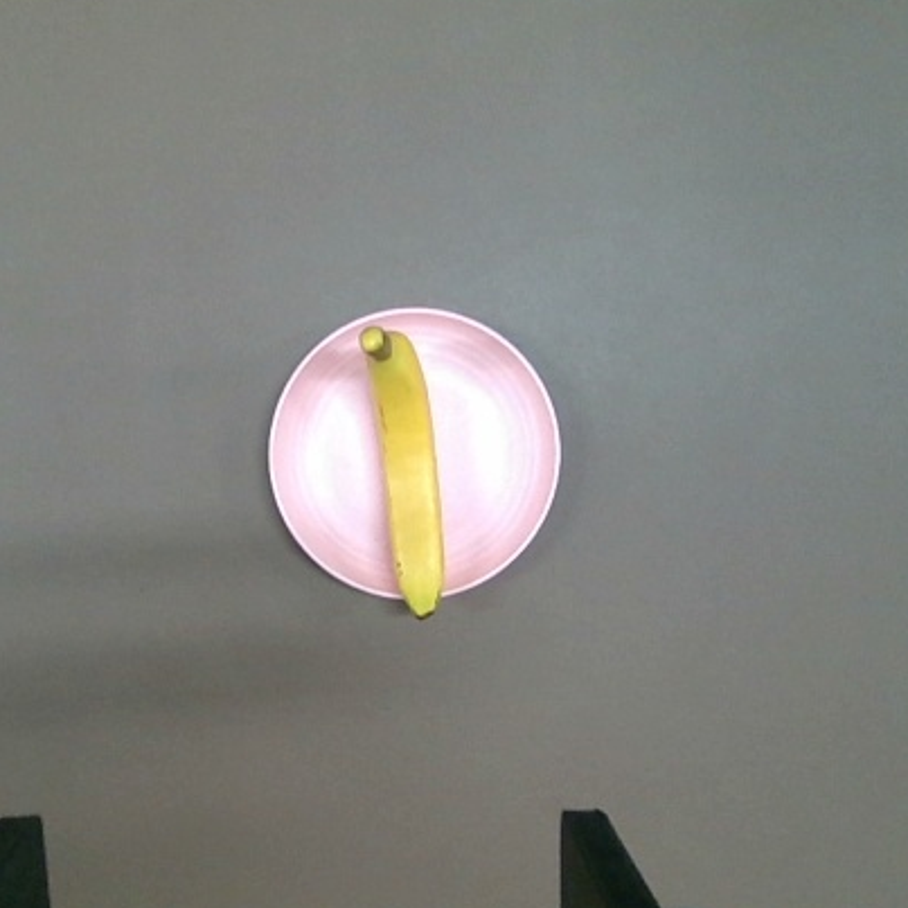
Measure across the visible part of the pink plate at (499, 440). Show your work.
Physical size ≈ 19.7 cm
Edges: (269, 452), (559, 452)
Size in the image = 559 - 269 = 290 px
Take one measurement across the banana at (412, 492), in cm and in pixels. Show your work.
Physical size ≈ 18.6 cm
Edges: (388, 331), (431, 614)
Size in the image = √((431 - 388)² + (614 - 331)²) = 286 px
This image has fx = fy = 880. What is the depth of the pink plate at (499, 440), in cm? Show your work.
Depth = focal length × physical size / size in the image = 880 × 19.7 / 290 = 59.8 cm
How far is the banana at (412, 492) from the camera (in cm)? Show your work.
Depth = focal length × physical size / size in the image = 880 × 18.6 / 286 = 57.2 cm
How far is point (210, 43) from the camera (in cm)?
58.6
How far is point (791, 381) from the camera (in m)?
0.599
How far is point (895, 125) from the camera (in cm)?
58.1
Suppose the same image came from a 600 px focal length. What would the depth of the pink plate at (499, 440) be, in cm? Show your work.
Depth = focal length × physical size / size in the image = 600 × 19.7 / 290 = 40.8 cm
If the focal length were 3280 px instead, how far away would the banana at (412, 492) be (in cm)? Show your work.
Depth = focal length × physical size / size in the image = 3280 × 18.6 / 286 = 213.3 cm
